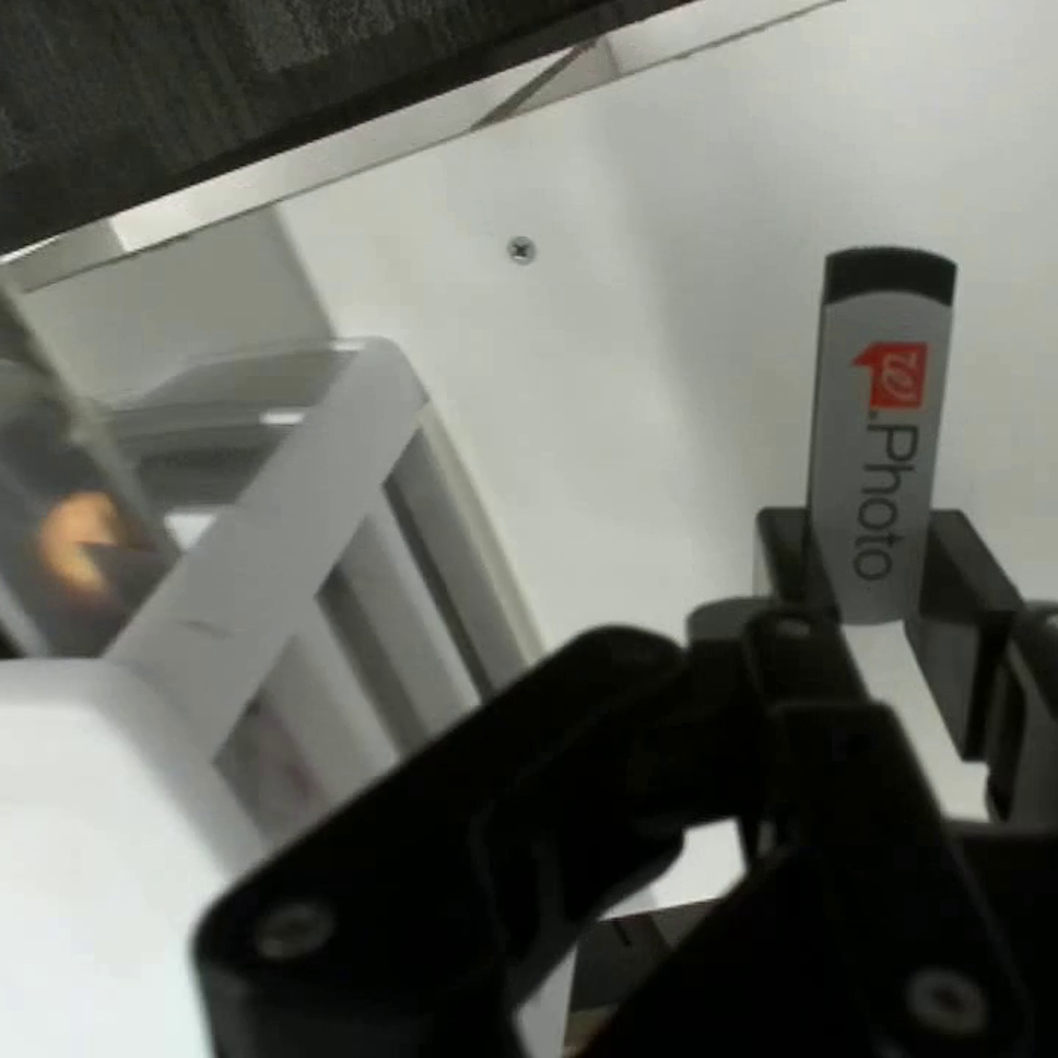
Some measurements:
Report the depth value at the grey marker. Roughly is fine. Say it as you would aloud.
Answer: Six inches.
Using depth, how far is the grey marker at [883, 425] from the table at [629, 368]? Roughly is fine. Say it as you would aloud.
Answer: Seven inches.
The grey marker — real length? Roughly is fine. Say it as you would aloud.
Answer: Two inches.
Check whether the width of the grey marker is under 0.3 inches. True or false?
Answer: False.
